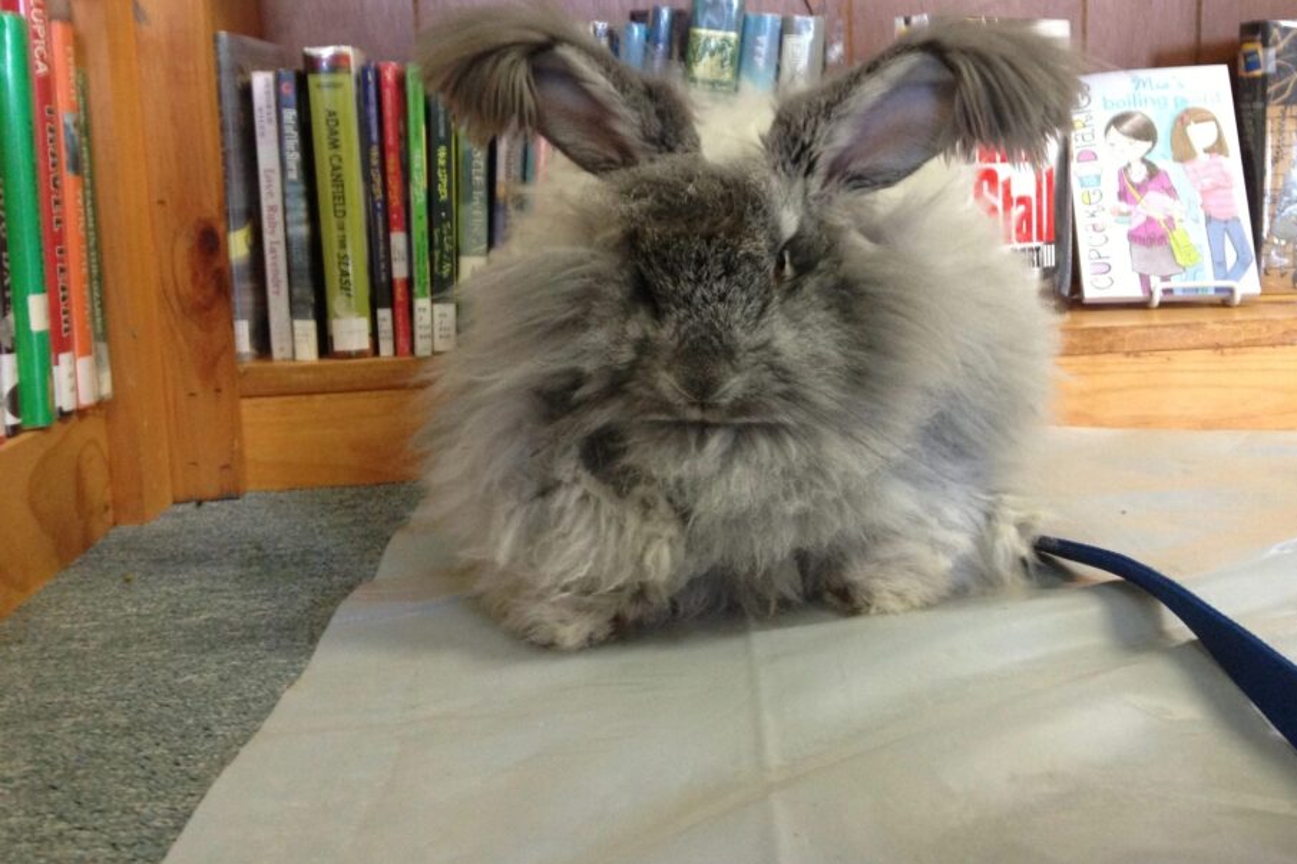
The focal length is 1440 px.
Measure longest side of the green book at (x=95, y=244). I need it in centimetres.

20.5

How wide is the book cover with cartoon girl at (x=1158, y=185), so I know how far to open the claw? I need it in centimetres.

13.3

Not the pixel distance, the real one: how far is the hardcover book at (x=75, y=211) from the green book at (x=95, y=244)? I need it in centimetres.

3.7

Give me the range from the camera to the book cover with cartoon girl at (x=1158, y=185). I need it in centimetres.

111.9

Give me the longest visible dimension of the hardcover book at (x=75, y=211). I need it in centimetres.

23.2

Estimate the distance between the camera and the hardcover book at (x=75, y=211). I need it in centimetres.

86.4

